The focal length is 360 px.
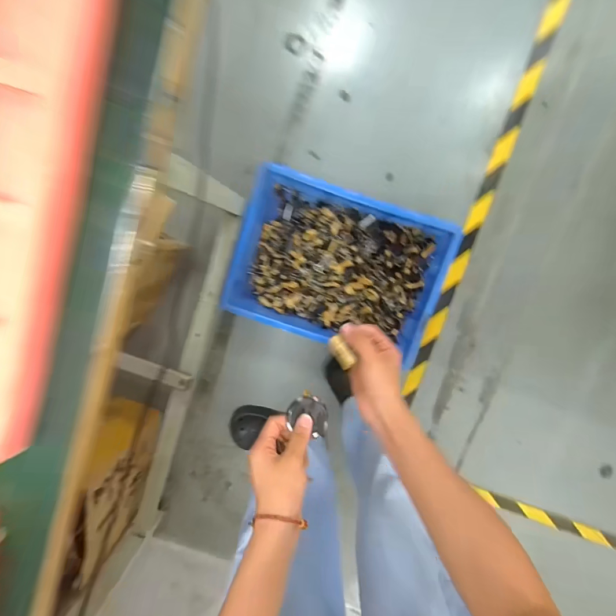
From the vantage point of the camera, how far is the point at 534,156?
925mm

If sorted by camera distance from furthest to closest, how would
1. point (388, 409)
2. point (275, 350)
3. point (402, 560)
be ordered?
point (275, 350) → point (402, 560) → point (388, 409)

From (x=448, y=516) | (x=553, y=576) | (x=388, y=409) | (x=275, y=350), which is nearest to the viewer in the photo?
(x=448, y=516)

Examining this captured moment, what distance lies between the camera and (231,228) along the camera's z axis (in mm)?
829

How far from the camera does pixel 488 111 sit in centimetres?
87.4

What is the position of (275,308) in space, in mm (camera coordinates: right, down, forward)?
(-86, 1, 935)

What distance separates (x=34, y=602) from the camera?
28.3 centimetres

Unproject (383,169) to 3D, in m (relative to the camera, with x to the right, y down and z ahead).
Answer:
(0.205, -0.375, 0.968)

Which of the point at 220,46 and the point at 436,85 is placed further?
the point at 436,85

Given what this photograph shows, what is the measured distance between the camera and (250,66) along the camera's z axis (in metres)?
0.867

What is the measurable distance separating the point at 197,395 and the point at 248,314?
39.7cm

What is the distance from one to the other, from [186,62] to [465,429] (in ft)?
3.580

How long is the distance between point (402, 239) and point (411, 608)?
70.6cm

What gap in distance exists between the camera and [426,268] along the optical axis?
2.911 feet

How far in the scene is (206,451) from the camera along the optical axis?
109.6cm

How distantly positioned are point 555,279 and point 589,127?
401 mm

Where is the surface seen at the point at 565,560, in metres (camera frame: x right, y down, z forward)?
(0.973, 0.951, 1.344)

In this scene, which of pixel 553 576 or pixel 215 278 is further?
pixel 553 576

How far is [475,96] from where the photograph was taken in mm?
868

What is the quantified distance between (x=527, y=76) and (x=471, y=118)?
157mm

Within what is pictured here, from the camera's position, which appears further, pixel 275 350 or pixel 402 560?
pixel 275 350

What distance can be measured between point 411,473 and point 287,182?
0.688 metres

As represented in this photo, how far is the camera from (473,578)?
1.060 ft
